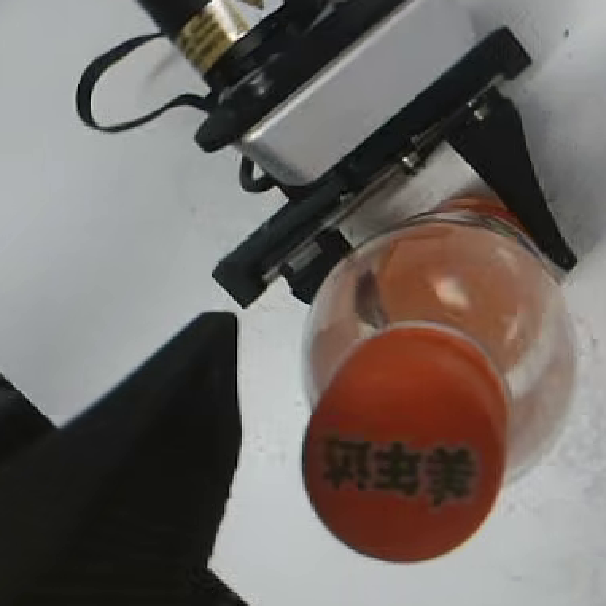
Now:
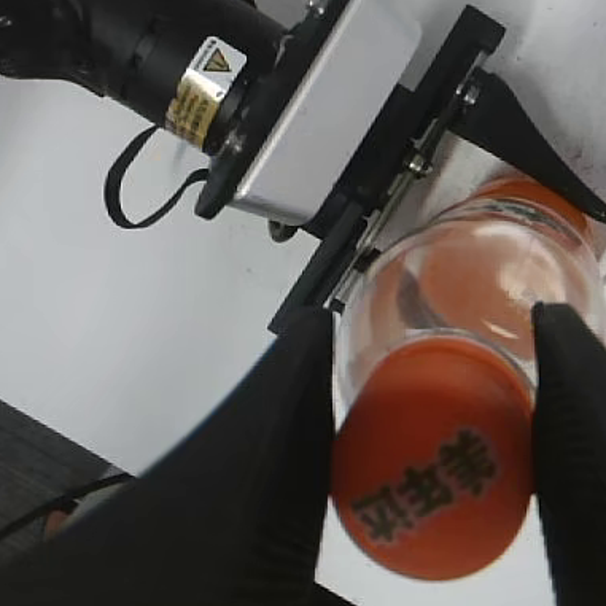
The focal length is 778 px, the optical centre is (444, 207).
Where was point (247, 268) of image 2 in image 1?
[194, 202]
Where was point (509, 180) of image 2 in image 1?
[481, 201]
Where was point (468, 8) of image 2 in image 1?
[504, 30]
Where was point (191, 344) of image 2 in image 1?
[111, 259]
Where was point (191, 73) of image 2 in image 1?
out of view
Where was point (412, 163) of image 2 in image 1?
[407, 157]
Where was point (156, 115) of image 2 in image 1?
[169, 25]
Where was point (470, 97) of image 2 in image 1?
[479, 114]
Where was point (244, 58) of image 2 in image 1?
[281, 0]
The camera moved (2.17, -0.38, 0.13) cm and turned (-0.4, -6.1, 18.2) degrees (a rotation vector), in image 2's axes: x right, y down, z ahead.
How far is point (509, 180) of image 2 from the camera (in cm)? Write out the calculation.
Same point in image 1: (481, 201)
Lens distortion: small
With the camera's turn undone = (481, 201) rotated by (0.4, 6.1, -18.2) degrees = (559, 171)
Parallax in x = 559 - 509 = 50 px
Pixels from centre = 559 - 444 = 115 px
Depth = (focal length * move right - pixels from centre * move ahead) / parallax = (778 * 2.17 - 115 * 0.13) / 50 = (1688.26 - 14.95) / 50 = 1673.31 / 50 = 33.5 cm
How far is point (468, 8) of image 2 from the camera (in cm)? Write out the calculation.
Same point in image 1: (504, 30)
Lens distortion: small
With the camera's turn undone = (504, 30) rotated by (0.4, 6.1, -18.2) degrees = (527, -1)
Parallax in x = 527 - 468 = 59 px
Pixels from centre = 527 - 444 = 83 px
Depth = (focal length * move right - pixels from centre * move ahead) / parallax = (778 * 2.17 - 83 * 0.13) / 59 = (1688.26 - 10.79) / 59 = 1677.47 / 59 = 28.4 cm
